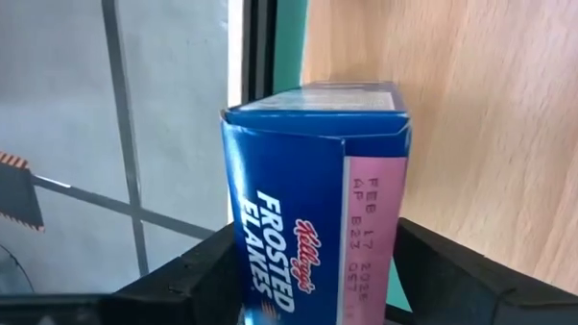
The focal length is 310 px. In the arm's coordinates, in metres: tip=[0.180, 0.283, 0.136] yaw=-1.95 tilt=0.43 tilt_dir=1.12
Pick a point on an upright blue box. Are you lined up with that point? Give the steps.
Upright blue box: at (311, 202)
Going straight down, the gripper lands at: (323, 230)
Error right in the picture ~ 0.009 m (measured parallel to the ground, though from here the point appears left of the landing spot)
Error up in the picture ~ 0.025 m
Picture right, in the arm's axes = (cos(yaw), sin(yaw)) = (cos(-1.95), sin(-1.95)) = (-0.370, -0.929)
Picture up, in the arm's axes = (-sin(yaw), cos(yaw)) = (0.929, -0.370)
Move = error right * picture right + error up * picture up = 0.009 * (-0.370, -0.929) + 0.025 * (0.929, -0.370) = (0.020, -0.018) m
New position = tip + move = (0.180, 0.283) + (0.020, -0.018) = (0.200, 0.265) m
Length of the move = sqrt(0.020**2 + (-0.018)**2) = 0.027 m
Lined up (within 0.02 m)? 0.027 >= 0.02, so no
